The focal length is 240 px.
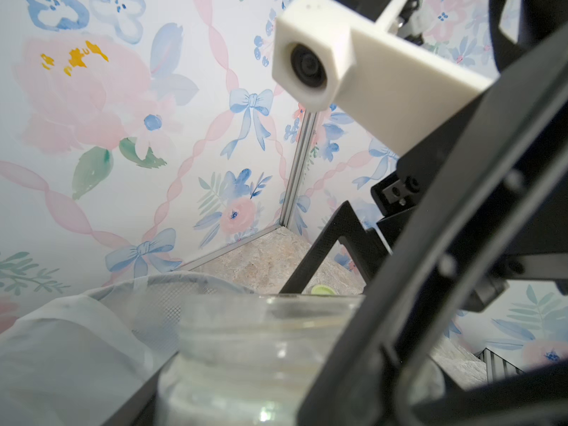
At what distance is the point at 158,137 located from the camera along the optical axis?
0.47 m

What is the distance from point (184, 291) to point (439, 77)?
25.2cm

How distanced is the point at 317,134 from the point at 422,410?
2.644ft

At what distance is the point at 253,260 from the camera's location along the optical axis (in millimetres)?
708

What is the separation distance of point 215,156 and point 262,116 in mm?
165

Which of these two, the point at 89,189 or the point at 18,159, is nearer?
the point at 18,159

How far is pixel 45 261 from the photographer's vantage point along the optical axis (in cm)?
41.7

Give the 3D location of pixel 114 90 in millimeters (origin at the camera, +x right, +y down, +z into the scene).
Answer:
(-260, -177, 390)

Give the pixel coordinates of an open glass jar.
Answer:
(246, 350)

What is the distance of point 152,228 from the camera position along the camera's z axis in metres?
0.54

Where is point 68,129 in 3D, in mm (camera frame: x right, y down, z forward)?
(-311, -114, 371)

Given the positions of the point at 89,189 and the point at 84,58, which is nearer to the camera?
the point at 84,58

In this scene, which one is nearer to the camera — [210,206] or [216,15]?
[216,15]

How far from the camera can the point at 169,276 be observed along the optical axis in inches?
9.17

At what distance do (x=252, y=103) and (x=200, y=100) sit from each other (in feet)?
0.47

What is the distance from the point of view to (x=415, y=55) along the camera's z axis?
0.08 metres

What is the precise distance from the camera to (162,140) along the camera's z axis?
1.566ft

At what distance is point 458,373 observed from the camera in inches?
20.92
